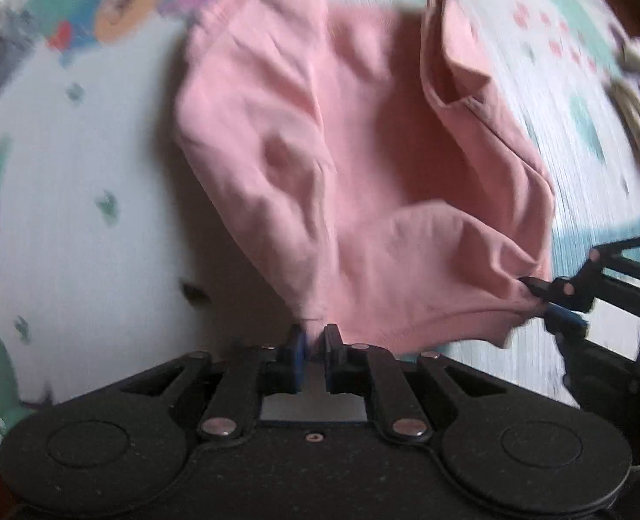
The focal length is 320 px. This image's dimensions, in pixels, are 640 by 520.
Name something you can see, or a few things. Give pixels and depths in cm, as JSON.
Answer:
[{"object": "pink garment", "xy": [377, 161], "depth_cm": 23.8}, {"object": "play mat", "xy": [96, 161], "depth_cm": 22.6}]

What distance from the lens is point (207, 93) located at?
0.191 metres

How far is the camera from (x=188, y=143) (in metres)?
0.186

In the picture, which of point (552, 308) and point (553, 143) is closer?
point (552, 308)

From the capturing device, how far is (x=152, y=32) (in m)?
0.239

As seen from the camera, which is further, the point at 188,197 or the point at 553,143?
the point at 553,143

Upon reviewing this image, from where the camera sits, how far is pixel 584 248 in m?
0.260

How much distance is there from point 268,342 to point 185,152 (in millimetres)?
146

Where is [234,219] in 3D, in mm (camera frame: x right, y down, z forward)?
(-50, -24, 183)

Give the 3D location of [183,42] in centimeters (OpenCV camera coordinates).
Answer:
(-13.4, -21.5, 24.1)

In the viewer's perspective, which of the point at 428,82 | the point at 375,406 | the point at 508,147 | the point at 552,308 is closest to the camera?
the point at 375,406

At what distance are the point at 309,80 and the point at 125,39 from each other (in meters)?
0.231

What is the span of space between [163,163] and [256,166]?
0.099 meters

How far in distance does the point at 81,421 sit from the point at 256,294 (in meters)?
0.180

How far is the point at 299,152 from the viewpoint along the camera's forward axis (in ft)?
0.617

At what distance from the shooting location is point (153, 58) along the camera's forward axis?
0.778 feet

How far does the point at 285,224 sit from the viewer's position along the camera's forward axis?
17.2cm

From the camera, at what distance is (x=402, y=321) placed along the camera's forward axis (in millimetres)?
188
